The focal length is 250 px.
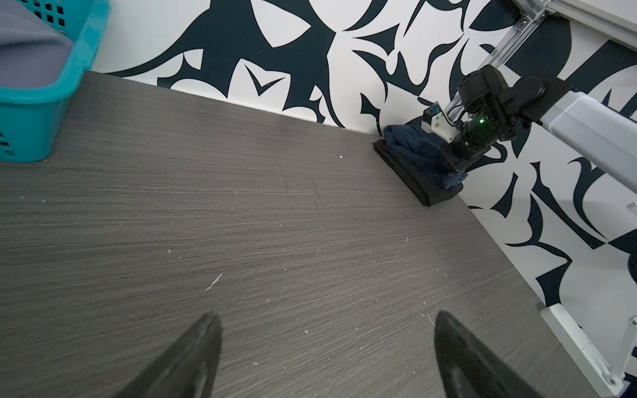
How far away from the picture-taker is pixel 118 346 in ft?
0.694

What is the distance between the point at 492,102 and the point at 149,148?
1.800ft

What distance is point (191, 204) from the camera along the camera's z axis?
1.035 ft

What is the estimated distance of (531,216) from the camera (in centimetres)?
62.3

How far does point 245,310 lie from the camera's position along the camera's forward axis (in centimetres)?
27.0

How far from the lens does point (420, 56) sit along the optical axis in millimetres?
605

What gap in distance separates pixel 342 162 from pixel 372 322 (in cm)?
30.6

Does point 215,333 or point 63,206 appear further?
point 63,206

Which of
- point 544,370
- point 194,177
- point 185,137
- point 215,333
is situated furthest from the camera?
point 544,370

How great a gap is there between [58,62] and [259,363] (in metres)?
0.360

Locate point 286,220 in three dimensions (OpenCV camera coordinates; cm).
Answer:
(-4.7, 2.9, 36.8)

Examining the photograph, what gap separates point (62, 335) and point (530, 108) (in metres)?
0.597

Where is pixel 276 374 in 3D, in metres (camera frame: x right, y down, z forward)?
(-0.040, 0.158, 0.249)

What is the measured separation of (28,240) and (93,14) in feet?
0.775

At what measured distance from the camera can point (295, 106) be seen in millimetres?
581

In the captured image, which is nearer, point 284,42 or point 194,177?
point 194,177

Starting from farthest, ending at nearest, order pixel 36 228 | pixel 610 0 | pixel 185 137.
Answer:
pixel 610 0 → pixel 185 137 → pixel 36 228

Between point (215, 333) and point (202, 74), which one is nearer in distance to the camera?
point (215, 333)

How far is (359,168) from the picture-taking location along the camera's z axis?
0.554m

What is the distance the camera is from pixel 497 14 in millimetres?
587

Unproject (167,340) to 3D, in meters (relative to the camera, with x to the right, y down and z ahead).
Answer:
(-0.132, 0.116, 0.228)

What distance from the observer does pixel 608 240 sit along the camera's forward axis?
0.517 m

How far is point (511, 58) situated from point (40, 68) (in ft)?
3.088
